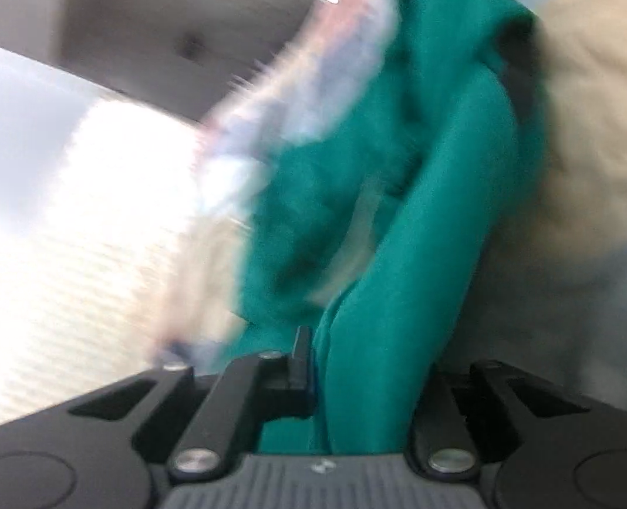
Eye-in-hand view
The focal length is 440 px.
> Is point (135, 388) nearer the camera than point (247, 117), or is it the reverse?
point (135, 388)
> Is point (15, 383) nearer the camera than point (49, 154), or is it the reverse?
point (15, 383)
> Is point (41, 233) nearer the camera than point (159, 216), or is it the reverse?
point (41, 233)
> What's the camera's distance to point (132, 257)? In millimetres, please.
1198
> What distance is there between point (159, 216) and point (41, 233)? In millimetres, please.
375
